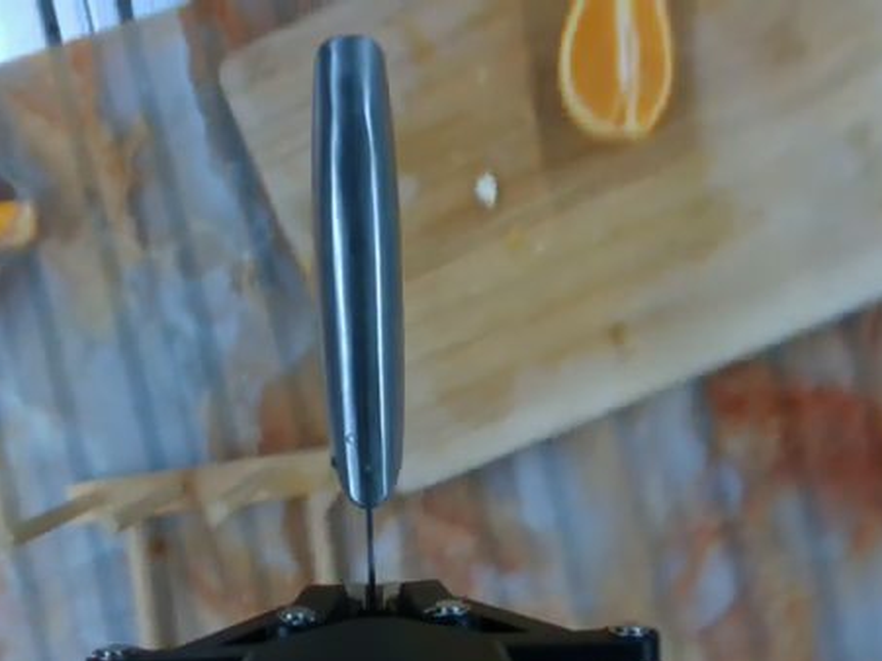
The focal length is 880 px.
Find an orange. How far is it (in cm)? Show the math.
Pixel: (618, 38)
Endpoints: (560, 69), (673, 69)
Span in the image = 673 - 560 = 113 px
Physical span: about 5.1 cm
Distance from the camera = focal length * physical span / span in the image = 880 * 5.1 / 113 = 39.7 cm
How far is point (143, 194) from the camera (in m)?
0.459
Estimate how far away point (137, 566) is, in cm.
45.6
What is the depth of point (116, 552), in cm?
45.7
